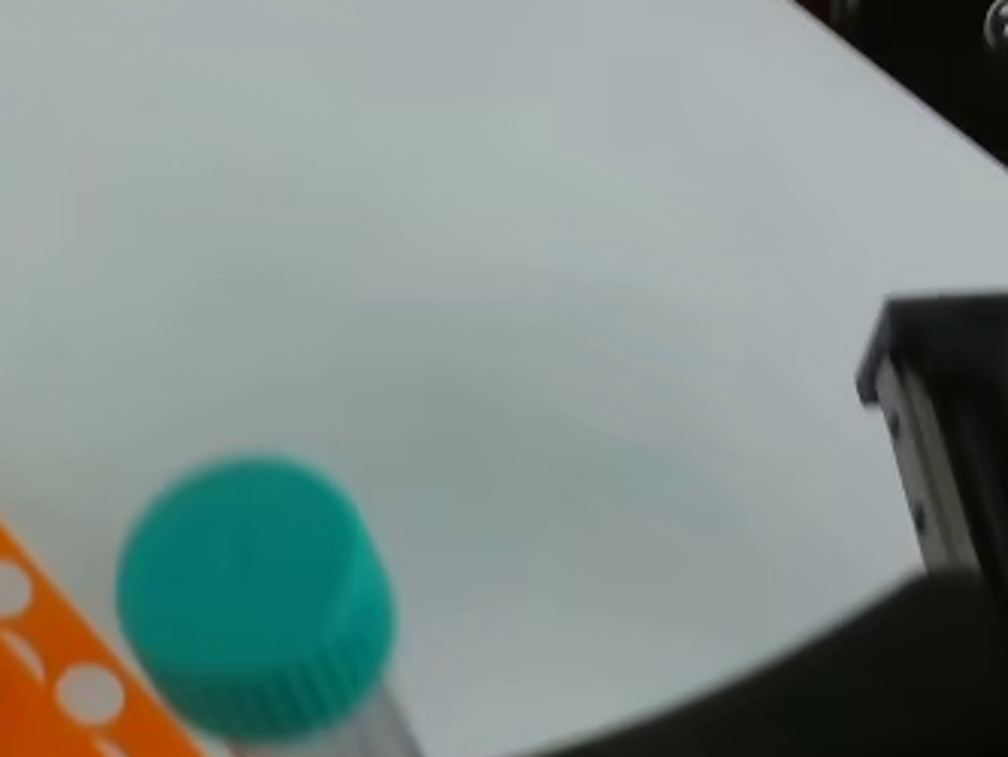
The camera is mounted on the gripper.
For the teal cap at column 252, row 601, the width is 0.02 m.
